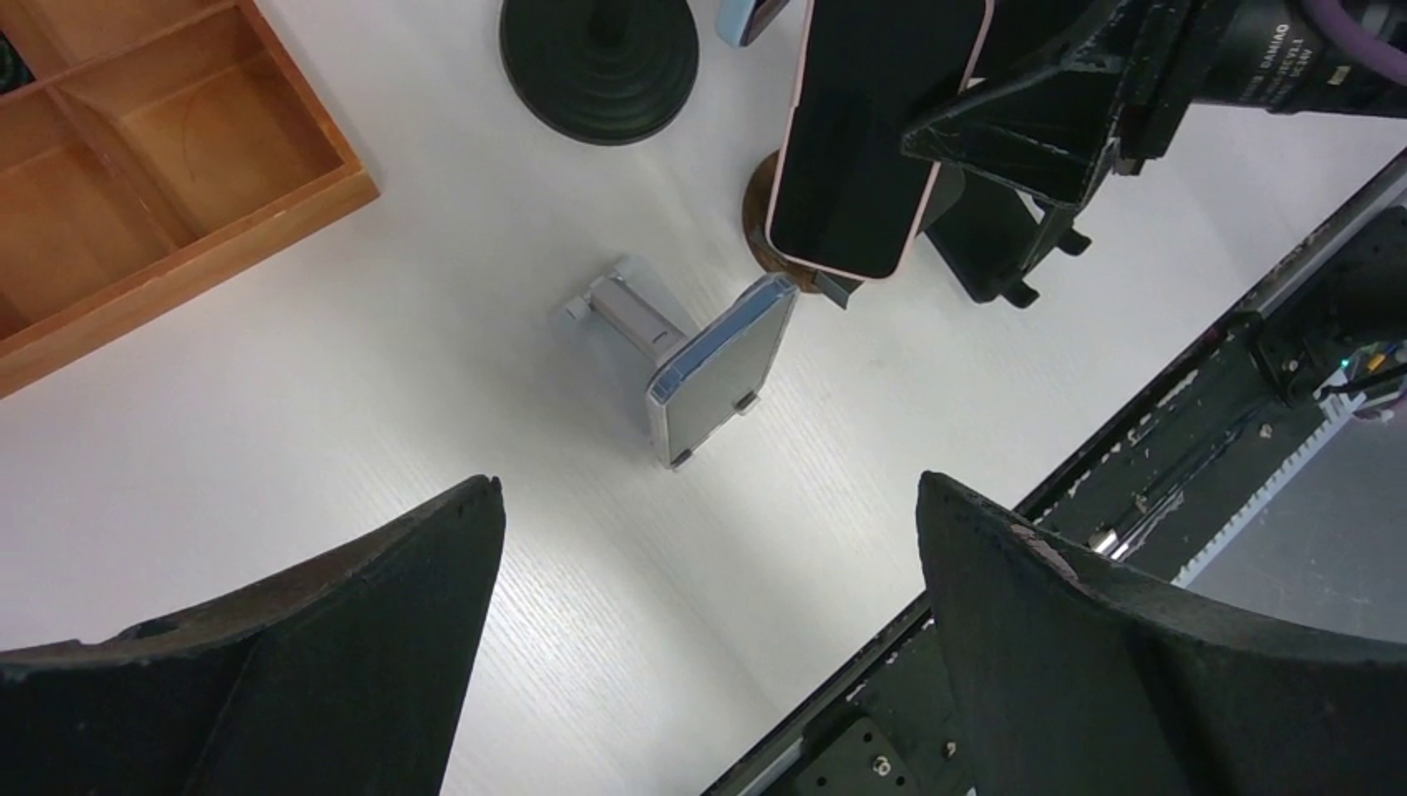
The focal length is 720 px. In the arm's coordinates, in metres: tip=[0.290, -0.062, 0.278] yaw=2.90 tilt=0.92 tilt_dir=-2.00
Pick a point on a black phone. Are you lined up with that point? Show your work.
Black phone: pixel (891, 50)
Going straight down, the gripper lands at: (595, 437)
Error right in the picture ~ 0.111 m
Error up in the picture ~ 0.166 m
Picture right, in the arm's axes = (cos(yaw), sin(yaw)) = (cos(2.90), sin(2.90)) = (-0.971, 0.239)
Picture up, in the arm's axes = (-sin(yaw), cos(yaw)) = (-0.239, -0.971)
Move = error right * picture right + error up * picture up = 0.111 * (-0.971, 0.239) + 0.166 * (-0.239, -0.971) = (-0.147, -0.135) m
Target = tip + move = (0.290, -0.062) + (-0.147, -0.135) = (0.143, -0.197) m
Distance to move = sqrt((-0.147)**2 + (-0.135)**2) = 0.200 m
Lined up (within 0.02 m)? 0.200 >= 0.02, so no
